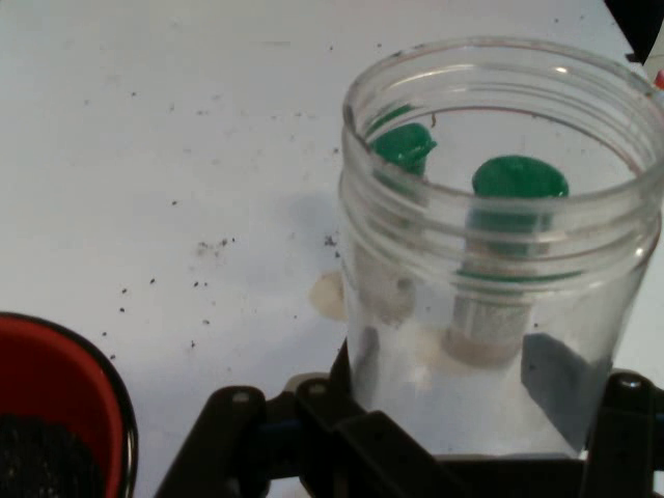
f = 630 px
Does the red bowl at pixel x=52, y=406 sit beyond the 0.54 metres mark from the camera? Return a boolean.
False

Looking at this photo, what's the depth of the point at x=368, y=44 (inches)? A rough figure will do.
Around 22 inches

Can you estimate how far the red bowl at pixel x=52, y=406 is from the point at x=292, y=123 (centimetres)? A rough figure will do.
Around 27 centimetres

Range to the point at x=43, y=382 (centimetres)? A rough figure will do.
Around 26 centimetres

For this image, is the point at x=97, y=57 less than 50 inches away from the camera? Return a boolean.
True

